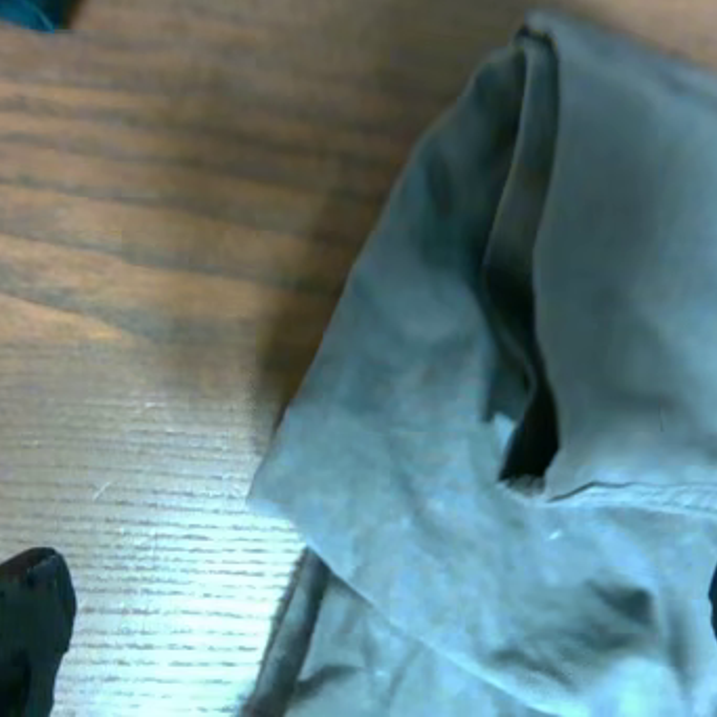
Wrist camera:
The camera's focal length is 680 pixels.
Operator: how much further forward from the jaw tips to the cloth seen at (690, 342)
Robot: Roughly 4.4 inches.
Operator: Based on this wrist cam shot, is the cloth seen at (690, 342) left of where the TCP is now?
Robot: no
